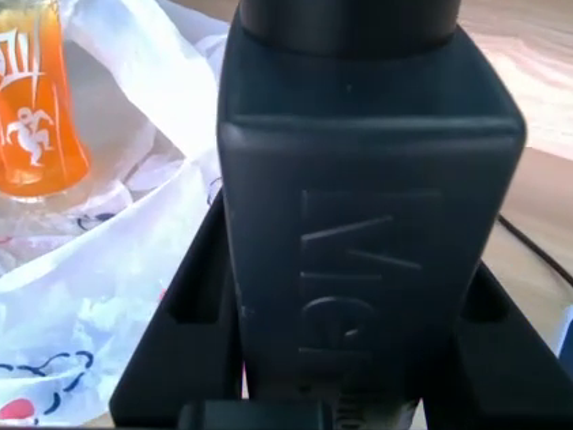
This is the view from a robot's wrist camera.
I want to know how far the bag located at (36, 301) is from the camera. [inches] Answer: 8.3
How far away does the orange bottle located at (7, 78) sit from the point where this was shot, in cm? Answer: 26.6
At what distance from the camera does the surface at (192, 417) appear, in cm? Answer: 6.3
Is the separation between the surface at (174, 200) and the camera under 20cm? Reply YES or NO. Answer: NO
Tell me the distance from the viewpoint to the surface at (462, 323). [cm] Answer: 8.0
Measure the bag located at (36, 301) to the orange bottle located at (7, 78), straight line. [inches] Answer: 5.6
